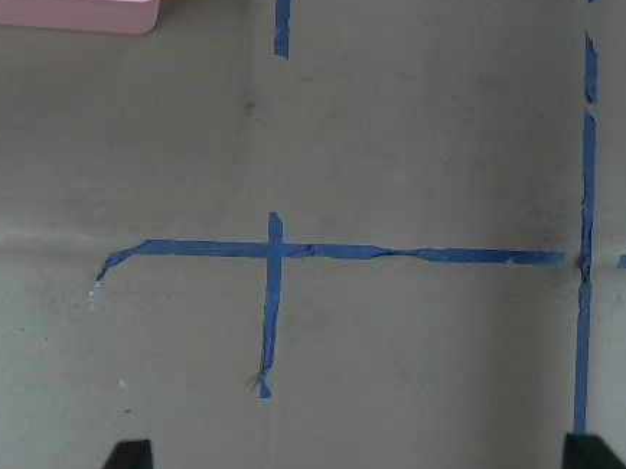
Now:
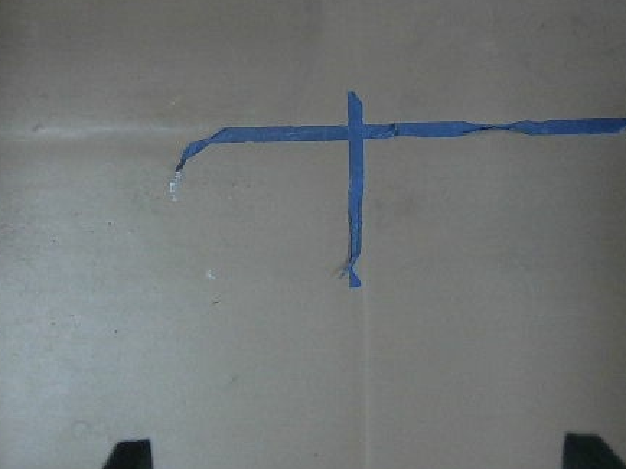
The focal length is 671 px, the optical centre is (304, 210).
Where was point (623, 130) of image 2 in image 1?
[510, 261]
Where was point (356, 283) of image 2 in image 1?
[266, 395]
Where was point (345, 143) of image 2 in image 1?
[264, 260]
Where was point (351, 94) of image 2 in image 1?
[273, 214]
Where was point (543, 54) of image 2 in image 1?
[445, 189]
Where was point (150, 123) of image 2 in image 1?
[73, 231]
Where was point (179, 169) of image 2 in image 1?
[100, 278]
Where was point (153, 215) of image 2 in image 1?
[69, 323]
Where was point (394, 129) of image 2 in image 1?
[311, 249]
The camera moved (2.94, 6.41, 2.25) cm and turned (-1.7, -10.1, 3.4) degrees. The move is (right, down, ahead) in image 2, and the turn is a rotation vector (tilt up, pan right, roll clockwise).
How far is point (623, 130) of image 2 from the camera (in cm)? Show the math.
Same point in image 1: (510, 261)
Lens distortion: small
Without the rotation = (510, 261) rotated by (1.7, 10.1, -3.4) degrees = (650, 227)
Disparity in y = 227 − 130 = 97 px
Pixels from centre = 227 − 210 = 17 px
Depth = (focal length × move down − pixels from centre × move ahead) ÷ disparity = (671 × 6.41 − 17 × 2.25) ÷ 97 = (4301.11 − 38.25) ÷ 97 = 4262.86 ÷ 97 = 43.9 cm
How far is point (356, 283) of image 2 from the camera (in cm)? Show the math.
Same point in image 1: (266, 395)
Lens distortion: small
Without the rotation = (266, 395) rotated by (1.7, 10.1, -3.4) degrees = (395, 373)
Disparity in y = 373 − 283 = 90 px
Pixels from centre = 373 − 210 = 163 px
Depth = (focal length × move down − pixels from centre × move ahead) ÷ disparity = (671 × 6.41 − 163 × 2.25) ÷ 90 = (4301.11 − 366.75) ÷ 90 = 3934.36 ÷ 90 = 43.7 cm
